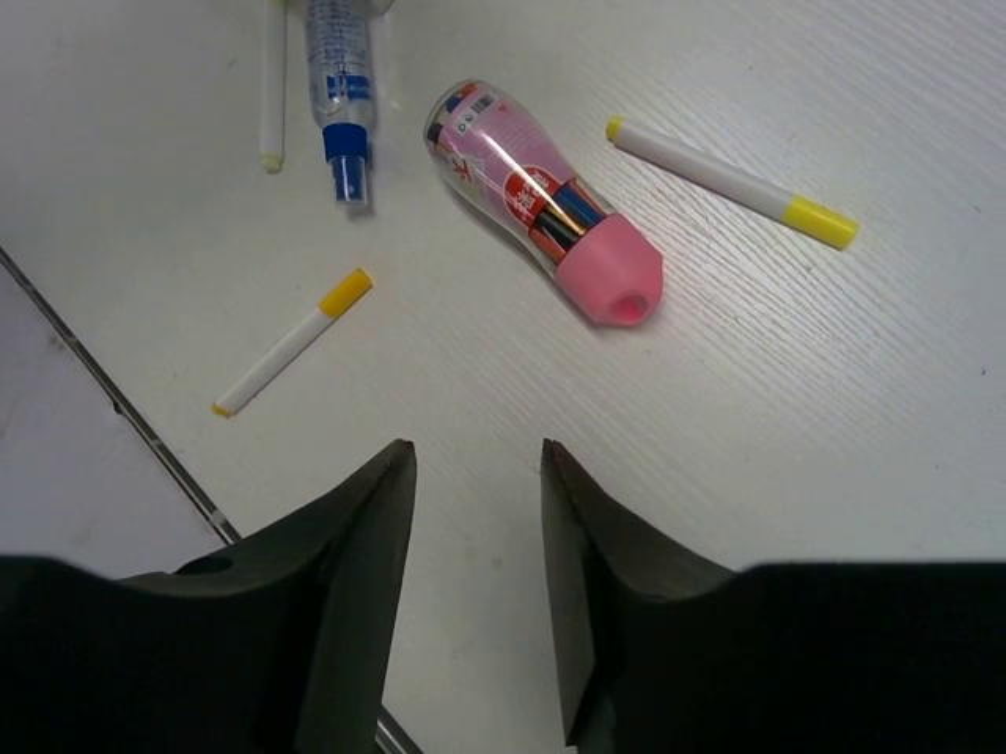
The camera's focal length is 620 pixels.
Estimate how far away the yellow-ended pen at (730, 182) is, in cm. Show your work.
Physical size ~ 12.2 cm
Opposite edges: (607, 125), (852, 238)
Size in pixels = sqrt((852 - 607)**2 + (238 - 125)**2) = 270 px
Depth = focal length * physical size / size in pixels = 620 * 12.2 / 270 = 28.0 cm
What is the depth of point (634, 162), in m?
0.297
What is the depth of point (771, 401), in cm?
28.0
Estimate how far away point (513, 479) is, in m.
0.315
